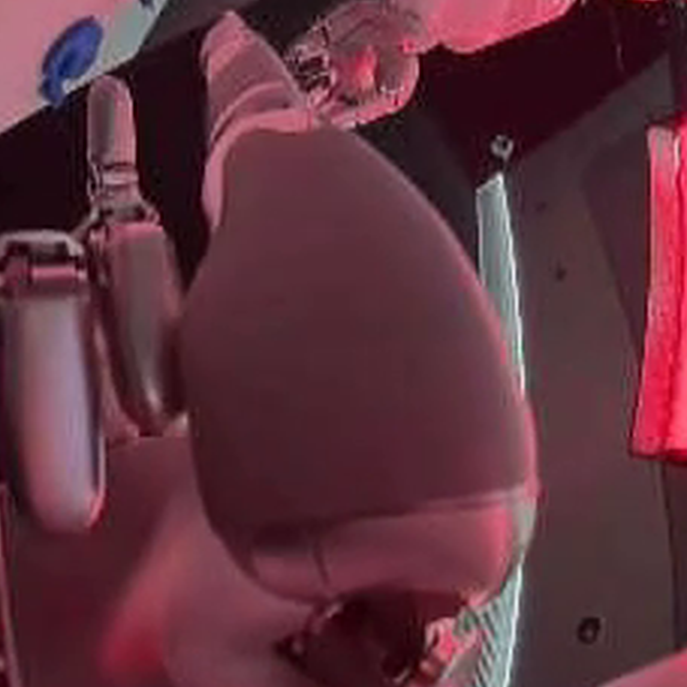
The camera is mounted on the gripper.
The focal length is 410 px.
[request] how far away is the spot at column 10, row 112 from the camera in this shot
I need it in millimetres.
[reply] 239 millimetres
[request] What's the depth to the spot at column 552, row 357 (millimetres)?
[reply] 2018 millimetres
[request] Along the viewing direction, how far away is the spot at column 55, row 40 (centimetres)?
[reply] 21.5 centimetres
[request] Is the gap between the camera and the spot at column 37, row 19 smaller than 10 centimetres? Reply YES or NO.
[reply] NO
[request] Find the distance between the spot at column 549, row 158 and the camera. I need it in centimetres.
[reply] 259.5 centimetres
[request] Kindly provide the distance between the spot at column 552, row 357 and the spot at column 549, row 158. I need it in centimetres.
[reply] 122.4 centimetres
